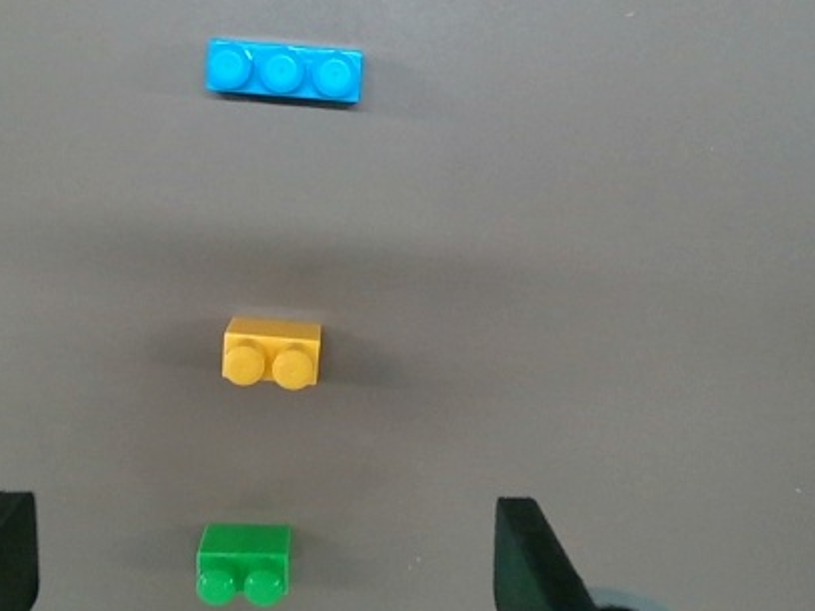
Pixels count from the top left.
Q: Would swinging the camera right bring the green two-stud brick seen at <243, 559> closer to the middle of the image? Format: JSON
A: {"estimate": "no"}
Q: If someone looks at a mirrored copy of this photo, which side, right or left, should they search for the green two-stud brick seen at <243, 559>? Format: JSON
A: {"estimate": "right"}
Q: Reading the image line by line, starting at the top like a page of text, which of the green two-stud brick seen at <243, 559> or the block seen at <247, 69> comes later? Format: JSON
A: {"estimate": "the green two-stud brick"}
